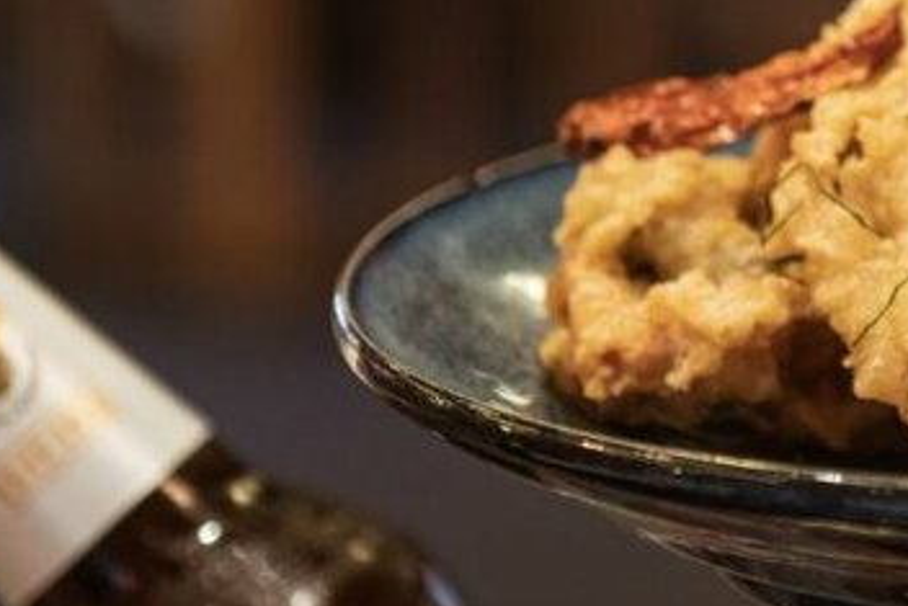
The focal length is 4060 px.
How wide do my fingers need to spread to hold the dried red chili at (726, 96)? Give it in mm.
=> 10
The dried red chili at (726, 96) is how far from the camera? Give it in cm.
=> 61
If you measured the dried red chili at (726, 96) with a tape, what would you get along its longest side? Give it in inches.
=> 2
